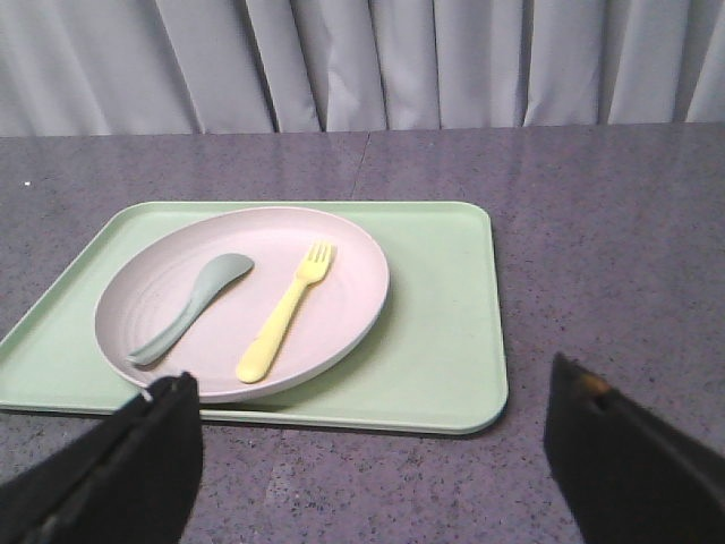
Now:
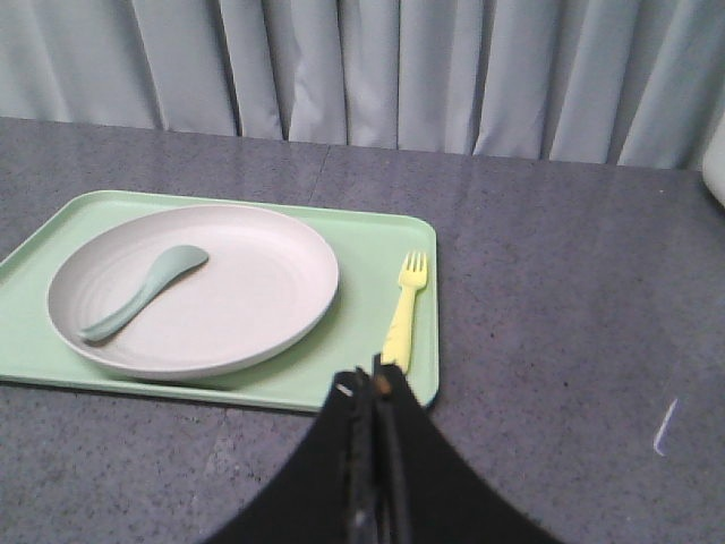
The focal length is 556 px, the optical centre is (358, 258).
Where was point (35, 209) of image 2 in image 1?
[82, 227]
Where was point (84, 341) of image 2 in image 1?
[133, 366]
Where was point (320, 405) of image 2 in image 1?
[380, 422]
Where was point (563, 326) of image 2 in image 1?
[642, 311]
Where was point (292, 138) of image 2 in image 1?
[330, 129]
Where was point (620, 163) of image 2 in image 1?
[689, 120]
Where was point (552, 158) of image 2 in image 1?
[611, 121]
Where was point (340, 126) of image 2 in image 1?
[378, 110]
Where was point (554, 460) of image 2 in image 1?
hidden
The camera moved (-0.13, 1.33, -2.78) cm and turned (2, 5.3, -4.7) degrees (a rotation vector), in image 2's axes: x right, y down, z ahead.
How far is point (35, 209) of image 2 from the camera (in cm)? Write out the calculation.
Same point in image 1: (82, 227)
Lens distortion: small
Without the rotation = (82, 227) rotated by (-2, -5.3, 4.7) degrees = (18, 220)
Parallax in x = 18 − 35 = -17 px
Pixels from centre = 18 − 358 = -340 px
Depth = (focal length × move right − pixels from centre × move ahead) ÷ parallax = (556 × (-0.13) − (-340) × (-2.78)) ÷ (-17) = (-72.28 − 945.2) ÷ (-17) = -1017.48 ÷ (-17) = 59.9 cm
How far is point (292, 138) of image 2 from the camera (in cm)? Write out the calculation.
Same point in image 1: (330, 129)
Lens distortion: small
Without the rotation = (330, 129) rotated by (-2, -5.3, 4.7) degrees = (288, 144)
Parallax in y = 144 − 138 = 6 px, too small to triangulate
Estimated depth ≈ 78.3 cm
